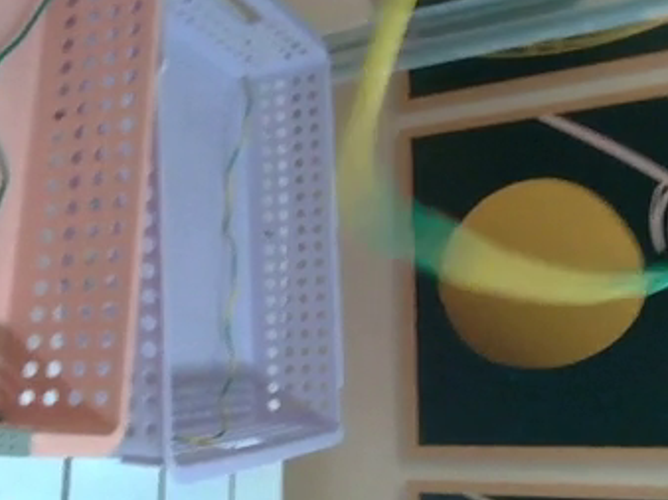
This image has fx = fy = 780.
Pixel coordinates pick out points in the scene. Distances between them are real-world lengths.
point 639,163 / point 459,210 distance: 165 mm
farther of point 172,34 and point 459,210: point 459,210
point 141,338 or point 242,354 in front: point 141,338
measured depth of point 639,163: 724 mm
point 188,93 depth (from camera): 614 mm
